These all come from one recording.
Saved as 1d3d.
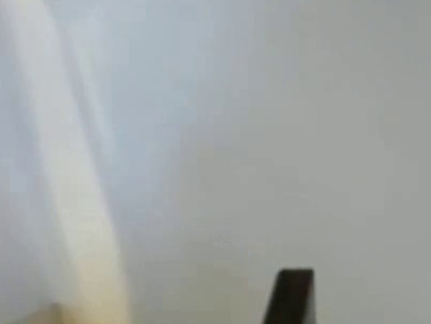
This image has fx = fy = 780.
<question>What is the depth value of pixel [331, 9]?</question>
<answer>roughly 0.619 m</answer>
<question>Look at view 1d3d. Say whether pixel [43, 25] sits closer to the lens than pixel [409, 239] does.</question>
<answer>no</answer>
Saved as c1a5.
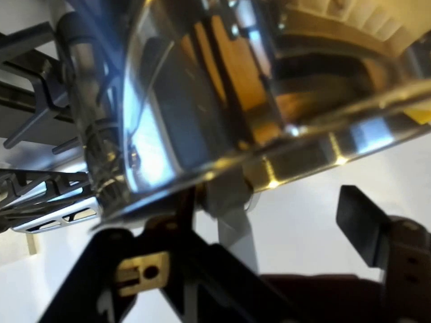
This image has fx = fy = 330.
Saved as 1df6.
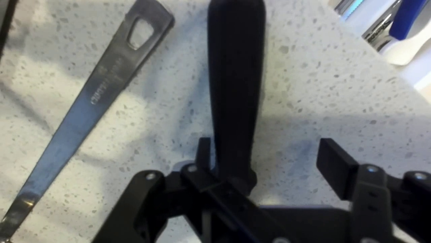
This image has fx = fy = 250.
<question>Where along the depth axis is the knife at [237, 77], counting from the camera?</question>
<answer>roughly 0.133 m</answer>
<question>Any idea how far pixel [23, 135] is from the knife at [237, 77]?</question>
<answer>roughly 0.157 m</answer>
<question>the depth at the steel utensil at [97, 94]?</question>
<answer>roughly 0.156 m</answer>
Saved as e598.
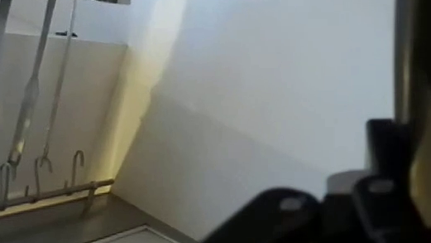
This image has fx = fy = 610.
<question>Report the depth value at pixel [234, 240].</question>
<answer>roughly 0.109 m</answer>
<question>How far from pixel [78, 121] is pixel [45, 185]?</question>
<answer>roughly 0.103 m</answer>
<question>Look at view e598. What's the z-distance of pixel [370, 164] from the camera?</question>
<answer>roughly 0.141 m</answer>
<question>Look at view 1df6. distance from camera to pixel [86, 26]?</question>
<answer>roughly 0.138 m</answer>
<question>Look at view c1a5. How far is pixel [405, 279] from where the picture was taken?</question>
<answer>roughly 0.087 m</answer>
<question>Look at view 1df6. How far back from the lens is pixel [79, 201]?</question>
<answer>roughly 0.206 m</answer>
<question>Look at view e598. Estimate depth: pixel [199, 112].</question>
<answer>roughly 0.978 m</answer>
